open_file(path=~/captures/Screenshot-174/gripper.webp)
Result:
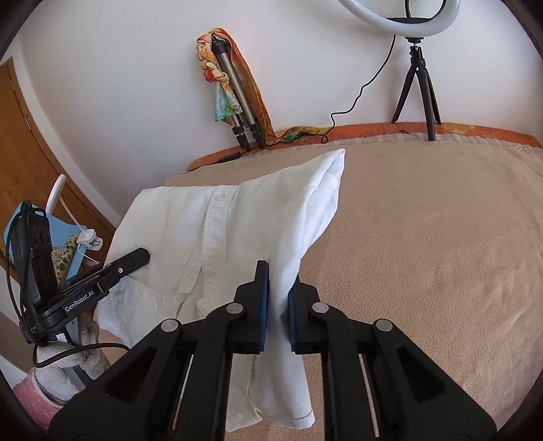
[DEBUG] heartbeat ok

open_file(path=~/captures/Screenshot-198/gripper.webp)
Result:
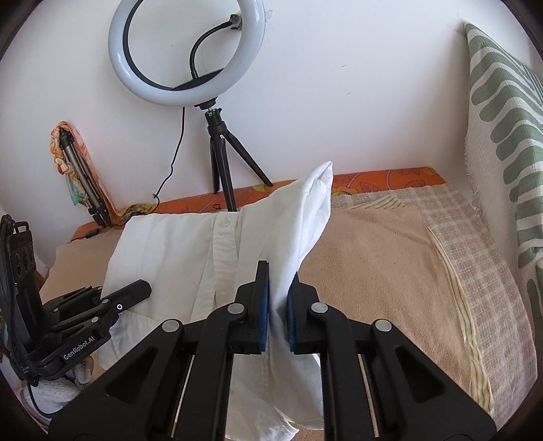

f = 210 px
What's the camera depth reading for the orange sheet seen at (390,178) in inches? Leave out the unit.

15.7

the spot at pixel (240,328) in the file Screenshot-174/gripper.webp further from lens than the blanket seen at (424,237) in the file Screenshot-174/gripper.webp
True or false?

false

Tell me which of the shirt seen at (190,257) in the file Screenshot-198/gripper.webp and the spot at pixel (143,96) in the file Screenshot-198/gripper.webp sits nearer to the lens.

shirt seen at (190,257) in the file Screenshot-198/gripper.webp

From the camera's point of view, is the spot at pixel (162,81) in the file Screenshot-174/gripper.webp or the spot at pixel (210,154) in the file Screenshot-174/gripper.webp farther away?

spot at pixel (210,154) in the file Screenshot-174/gripper.webp

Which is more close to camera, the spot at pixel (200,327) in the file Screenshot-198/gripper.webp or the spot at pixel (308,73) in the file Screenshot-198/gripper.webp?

spot at pixel (200,327) in the file Screenshot-198/gripper.webp

